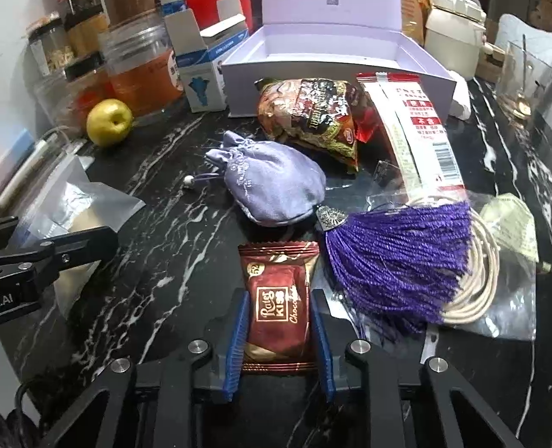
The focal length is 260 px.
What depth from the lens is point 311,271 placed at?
0.12 meters

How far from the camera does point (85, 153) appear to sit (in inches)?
9.80

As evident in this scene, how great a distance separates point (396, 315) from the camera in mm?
111

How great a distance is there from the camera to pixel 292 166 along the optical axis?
13.9cm

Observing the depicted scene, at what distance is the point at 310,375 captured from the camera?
0.11 meters

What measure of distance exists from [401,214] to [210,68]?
0.22 m

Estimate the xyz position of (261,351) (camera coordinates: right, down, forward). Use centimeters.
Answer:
(-0.7, 5.7, 10.8)

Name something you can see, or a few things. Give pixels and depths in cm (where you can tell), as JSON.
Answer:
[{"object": "lilac drawstring pouch", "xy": [272, 184], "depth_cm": 13.8}, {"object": "open lilac box", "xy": [433, 65], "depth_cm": 21.2}, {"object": "glass", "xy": [522, 82]}, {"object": "brown snack bag", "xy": [314, 116], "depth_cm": 16.9}, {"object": "dark red chocolate packet", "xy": [278, 303], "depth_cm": 11.5}, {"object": "purple tassel", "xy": [404, 264], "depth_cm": 11.1}]

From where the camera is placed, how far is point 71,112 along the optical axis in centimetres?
24.5

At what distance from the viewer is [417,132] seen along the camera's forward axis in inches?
6.26

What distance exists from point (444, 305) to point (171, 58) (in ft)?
1.07

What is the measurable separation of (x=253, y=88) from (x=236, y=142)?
0.09 meters

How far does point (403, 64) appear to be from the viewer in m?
0.30

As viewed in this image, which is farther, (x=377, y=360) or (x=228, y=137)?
(x=228, y=137)

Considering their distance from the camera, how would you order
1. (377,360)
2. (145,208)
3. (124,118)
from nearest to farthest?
(377,360) → (145,208) → (124,118)

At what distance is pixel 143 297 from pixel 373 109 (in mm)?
201

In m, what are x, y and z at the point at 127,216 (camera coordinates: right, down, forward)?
(-0.111, -0.006, 0.173)

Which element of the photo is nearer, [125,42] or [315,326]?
[315,326]
